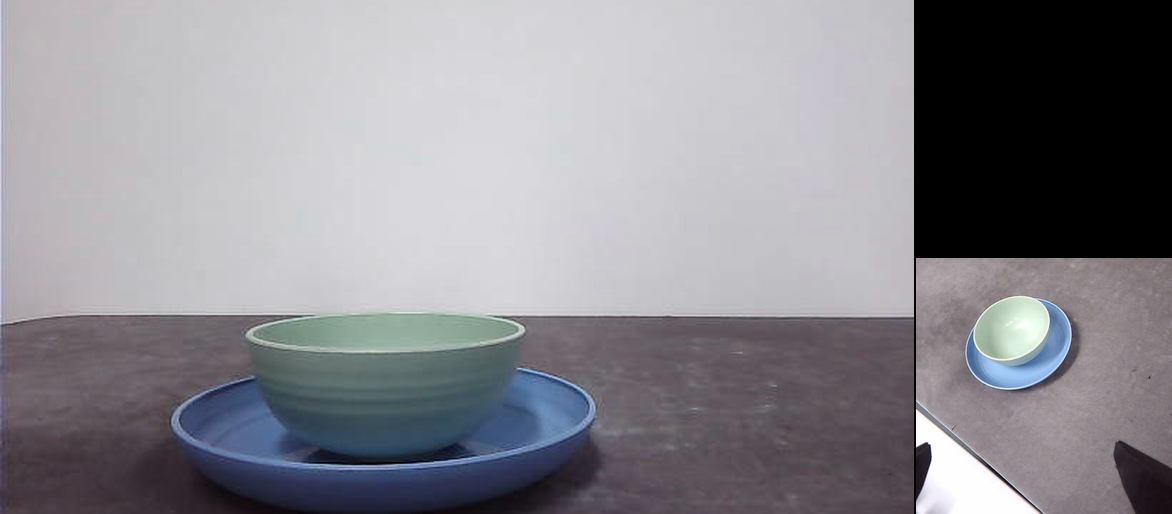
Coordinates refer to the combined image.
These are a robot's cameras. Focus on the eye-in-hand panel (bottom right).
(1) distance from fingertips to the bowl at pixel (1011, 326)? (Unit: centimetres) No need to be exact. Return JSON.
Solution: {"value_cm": 38}
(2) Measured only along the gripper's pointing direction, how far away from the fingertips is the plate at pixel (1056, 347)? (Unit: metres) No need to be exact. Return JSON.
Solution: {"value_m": 0.34}
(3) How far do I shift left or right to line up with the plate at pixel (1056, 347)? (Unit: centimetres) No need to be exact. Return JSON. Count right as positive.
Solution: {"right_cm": 6}
